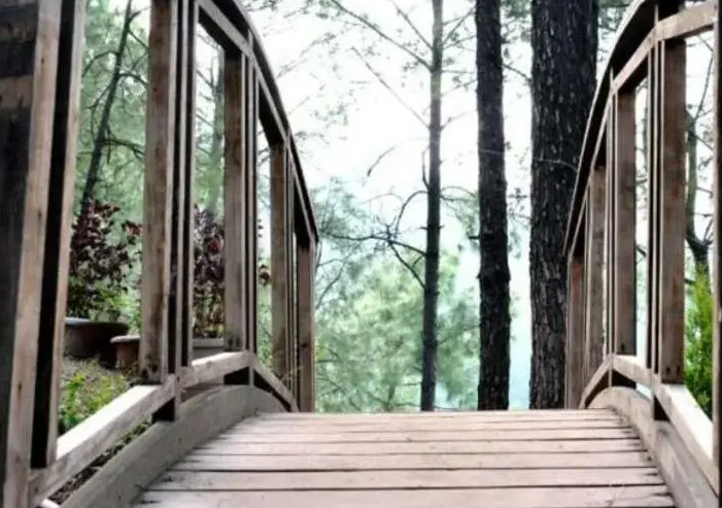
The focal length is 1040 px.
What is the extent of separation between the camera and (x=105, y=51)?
45.2 ft

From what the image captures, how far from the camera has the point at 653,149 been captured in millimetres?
2673

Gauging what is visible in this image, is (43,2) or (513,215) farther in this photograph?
(513,215)

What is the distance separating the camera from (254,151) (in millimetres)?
3888

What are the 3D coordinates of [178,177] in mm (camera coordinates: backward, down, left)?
(-2750, -200, 480)

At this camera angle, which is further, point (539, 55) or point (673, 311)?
point (539, 55)

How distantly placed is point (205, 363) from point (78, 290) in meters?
3.58

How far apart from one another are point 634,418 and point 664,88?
1.06 m

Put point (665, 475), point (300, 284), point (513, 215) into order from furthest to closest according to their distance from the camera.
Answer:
point (513, 215)
point (300, 284)
point (665, 475)

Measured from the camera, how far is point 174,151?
8.86ft

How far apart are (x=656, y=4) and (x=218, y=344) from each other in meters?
2.03

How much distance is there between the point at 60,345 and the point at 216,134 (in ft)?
40.6

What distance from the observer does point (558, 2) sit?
244 inches

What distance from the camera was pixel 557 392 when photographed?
6.41 metres

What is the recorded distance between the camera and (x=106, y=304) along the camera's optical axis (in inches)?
265

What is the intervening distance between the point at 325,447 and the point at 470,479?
0.59m

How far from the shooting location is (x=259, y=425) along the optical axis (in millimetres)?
3610

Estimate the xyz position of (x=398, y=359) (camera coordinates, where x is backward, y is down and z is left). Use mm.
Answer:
(-21068, 2131, -752)

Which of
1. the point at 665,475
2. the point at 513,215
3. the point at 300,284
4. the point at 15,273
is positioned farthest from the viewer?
the point at 513,215

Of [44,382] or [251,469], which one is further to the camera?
[251,469]

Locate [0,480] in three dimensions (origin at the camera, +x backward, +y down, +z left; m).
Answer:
(-1.79, 0.39, 0.62)

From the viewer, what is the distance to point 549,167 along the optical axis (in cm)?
620

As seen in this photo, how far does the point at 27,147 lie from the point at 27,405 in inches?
18.0
